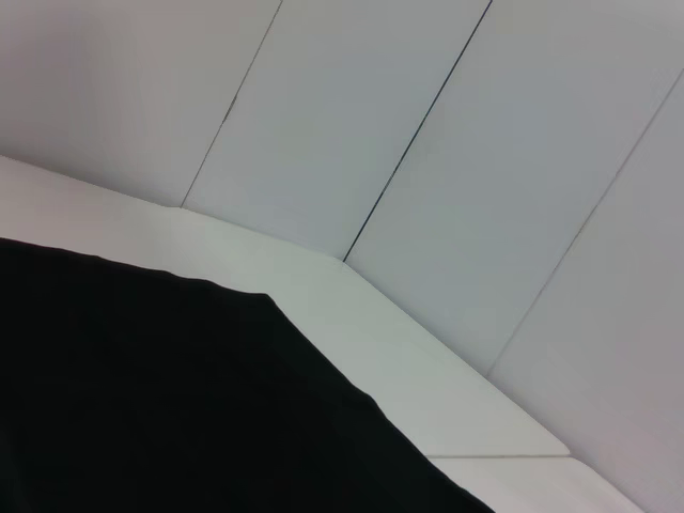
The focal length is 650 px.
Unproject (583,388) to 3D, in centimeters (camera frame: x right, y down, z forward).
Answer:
(36.8, 18.9, 97.5)

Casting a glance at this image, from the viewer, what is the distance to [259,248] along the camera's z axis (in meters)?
1.095

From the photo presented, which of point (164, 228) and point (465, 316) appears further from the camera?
point (465, 316)

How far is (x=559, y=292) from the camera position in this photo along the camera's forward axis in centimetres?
103.2

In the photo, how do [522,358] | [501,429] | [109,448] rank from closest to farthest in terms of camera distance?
[109,448] → [501,429] → [522,358]

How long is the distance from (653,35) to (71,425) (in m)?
0.998

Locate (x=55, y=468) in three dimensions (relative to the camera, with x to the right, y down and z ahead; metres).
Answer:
(-0.161, 0.120, 0.378)

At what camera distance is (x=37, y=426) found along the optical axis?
40.3 cm

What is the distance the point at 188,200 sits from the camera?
106.8 centimetres

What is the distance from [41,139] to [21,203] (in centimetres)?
18.2

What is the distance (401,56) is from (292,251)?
40.3 cm

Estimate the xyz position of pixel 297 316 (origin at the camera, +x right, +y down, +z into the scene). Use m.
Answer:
(-0.050, 0.074, 0.862)

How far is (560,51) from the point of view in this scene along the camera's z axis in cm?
112.3

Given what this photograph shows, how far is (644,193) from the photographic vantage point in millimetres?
973

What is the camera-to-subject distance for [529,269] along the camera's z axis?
107.6 cm

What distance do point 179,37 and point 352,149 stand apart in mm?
401

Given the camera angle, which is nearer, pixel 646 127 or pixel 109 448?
pixel 109 448

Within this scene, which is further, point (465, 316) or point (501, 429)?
point (465, 316)

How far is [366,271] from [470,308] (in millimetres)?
264

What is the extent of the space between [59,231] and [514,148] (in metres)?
0.770

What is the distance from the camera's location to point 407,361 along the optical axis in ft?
3.067

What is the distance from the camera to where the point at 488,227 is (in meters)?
1.148

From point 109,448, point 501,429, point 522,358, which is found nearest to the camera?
point 109,448
